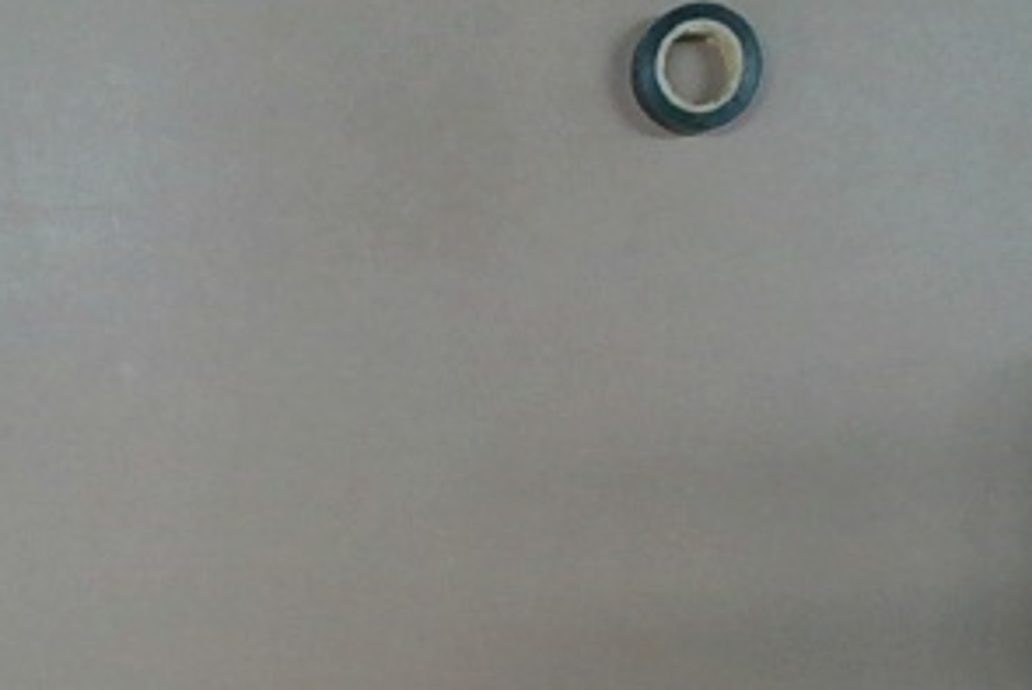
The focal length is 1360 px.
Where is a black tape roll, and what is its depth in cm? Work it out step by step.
Location: (687, 113)
Edge pixels: (650, 115), (744, 21)
Apparent span = sqrt((744 - 650)^2 + (115 - 21)^2) = 133 px
True span ≈ 5.7 cm
Distance = focal length * true span / apparent span = 1360 * 5.7 / 133 = 58.3 cm
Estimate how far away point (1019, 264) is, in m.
0.60
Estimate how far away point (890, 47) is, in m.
0.58
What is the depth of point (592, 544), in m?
0.62
